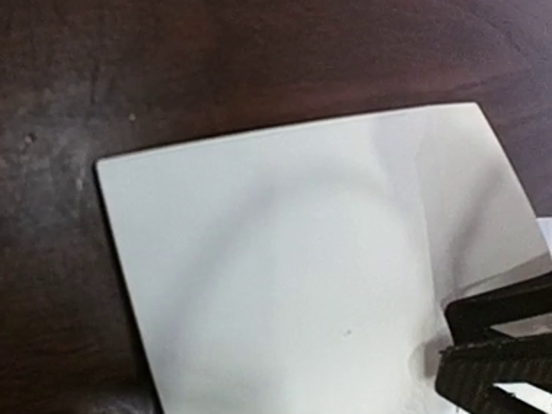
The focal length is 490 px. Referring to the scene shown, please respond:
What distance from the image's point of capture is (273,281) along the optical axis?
0.359 feet

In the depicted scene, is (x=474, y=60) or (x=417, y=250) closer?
(x=417, y=250)

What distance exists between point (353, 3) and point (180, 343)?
4.09 inches

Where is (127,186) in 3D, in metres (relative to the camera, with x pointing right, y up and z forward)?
(-0.028, 0.004, 0.090)

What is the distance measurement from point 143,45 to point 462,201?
116 mm

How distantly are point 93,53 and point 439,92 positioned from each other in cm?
11.6

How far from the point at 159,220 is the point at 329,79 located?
61 millimetres

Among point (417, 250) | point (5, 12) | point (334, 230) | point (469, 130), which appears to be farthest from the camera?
point (469, 130)

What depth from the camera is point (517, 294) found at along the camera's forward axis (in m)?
0.137

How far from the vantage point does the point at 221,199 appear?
4.02 inches

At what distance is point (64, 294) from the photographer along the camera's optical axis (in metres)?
0.082

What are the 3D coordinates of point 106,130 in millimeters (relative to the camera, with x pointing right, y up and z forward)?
(-32, 15, 88)

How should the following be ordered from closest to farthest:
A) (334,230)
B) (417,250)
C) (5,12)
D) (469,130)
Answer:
(5,12), (334,230), (417,250), (469,130)

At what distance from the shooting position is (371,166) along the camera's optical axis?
132mm

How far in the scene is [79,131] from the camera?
85 mm

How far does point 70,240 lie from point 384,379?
3.67 inches

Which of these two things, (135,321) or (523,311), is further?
(523,311)

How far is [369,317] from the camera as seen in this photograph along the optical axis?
128 millimetres

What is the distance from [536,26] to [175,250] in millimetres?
235

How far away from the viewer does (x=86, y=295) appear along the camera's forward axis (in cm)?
8.4

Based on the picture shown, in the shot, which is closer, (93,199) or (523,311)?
(93,199)

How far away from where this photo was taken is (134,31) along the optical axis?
92 mm

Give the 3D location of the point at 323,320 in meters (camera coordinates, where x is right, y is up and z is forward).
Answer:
(0.012, -0.028, 0.117)
